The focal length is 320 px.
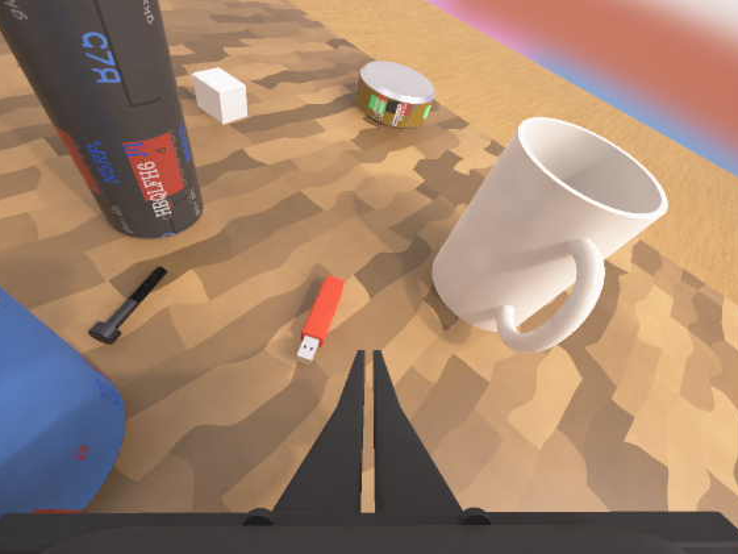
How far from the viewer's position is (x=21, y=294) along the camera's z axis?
163 millimetres

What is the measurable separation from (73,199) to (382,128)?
26.2 centimetres

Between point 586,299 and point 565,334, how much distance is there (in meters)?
0.019

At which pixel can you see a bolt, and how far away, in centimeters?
(120, 317), 16.0 centimeters

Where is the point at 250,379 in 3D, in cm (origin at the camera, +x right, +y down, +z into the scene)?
(-5.9, 5.1, 16.5)

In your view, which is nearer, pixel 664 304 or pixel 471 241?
pixel 471 241

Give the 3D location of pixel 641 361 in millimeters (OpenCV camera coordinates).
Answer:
(198, 60, 233)

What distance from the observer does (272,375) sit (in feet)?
0.553

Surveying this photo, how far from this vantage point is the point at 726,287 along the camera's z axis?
1.837 metres

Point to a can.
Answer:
(99, 74)

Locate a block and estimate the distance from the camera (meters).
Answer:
(220, 95), 0.254 meters

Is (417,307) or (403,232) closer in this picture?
(417,307)

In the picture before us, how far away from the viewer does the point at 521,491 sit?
6.50 inches

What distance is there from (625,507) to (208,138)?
1.198ft

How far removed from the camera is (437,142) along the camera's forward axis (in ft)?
1.128

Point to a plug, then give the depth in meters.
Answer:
(320, 319), 0.179 meters

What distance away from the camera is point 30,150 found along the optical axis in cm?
21.3

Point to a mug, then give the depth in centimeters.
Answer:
(543,230), 14.8 centimeters

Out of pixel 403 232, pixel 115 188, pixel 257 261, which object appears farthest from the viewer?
pixel 403 232

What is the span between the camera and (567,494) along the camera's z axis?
169mm

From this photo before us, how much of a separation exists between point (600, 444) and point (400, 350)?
128mm

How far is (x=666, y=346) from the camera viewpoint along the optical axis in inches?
9.73
